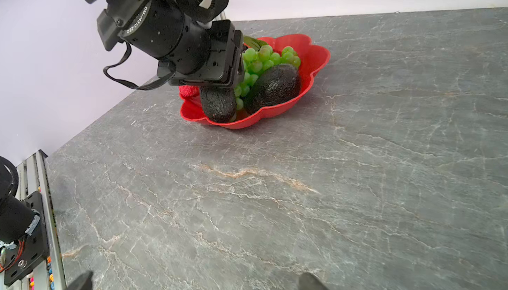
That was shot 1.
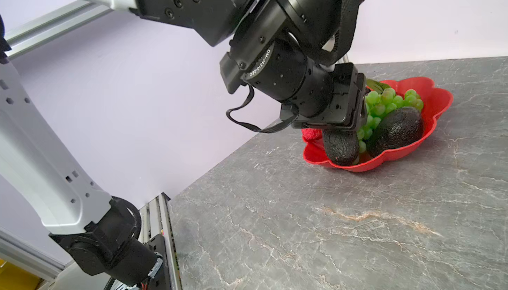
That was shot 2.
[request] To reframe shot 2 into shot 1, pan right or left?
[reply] right
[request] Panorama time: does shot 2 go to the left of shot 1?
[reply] yes
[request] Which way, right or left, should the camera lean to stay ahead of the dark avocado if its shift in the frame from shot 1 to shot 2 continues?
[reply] right
